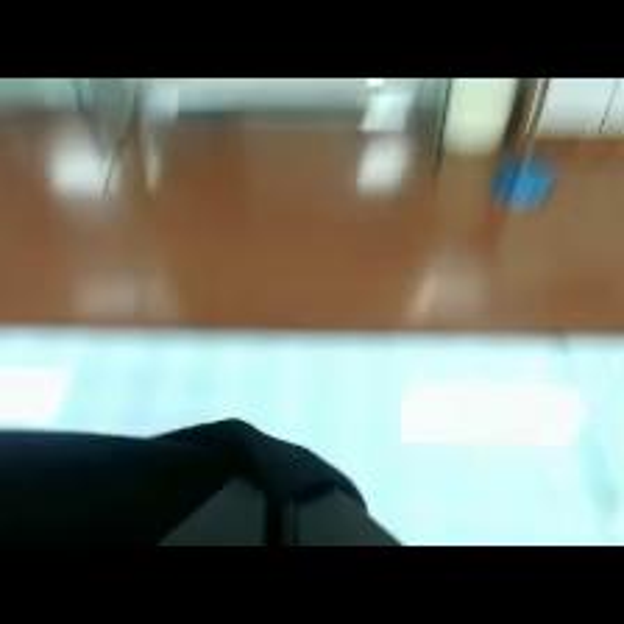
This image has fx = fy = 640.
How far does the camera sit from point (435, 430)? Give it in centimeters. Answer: 78.6
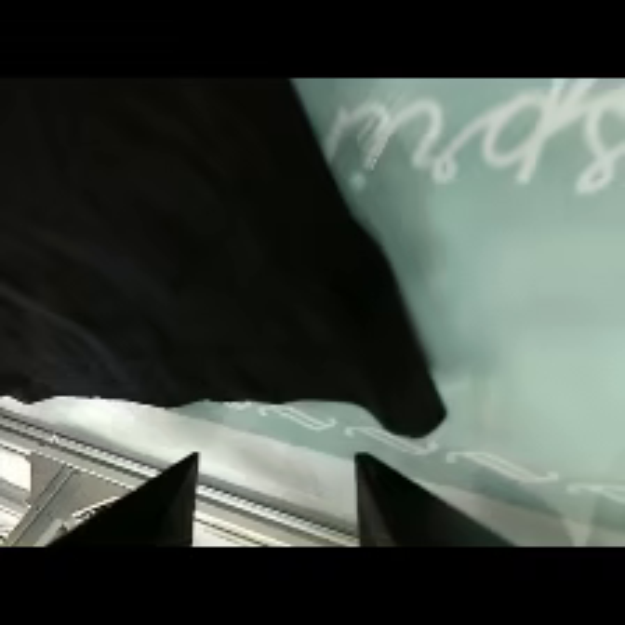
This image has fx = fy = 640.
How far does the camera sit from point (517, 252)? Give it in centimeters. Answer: 15.8
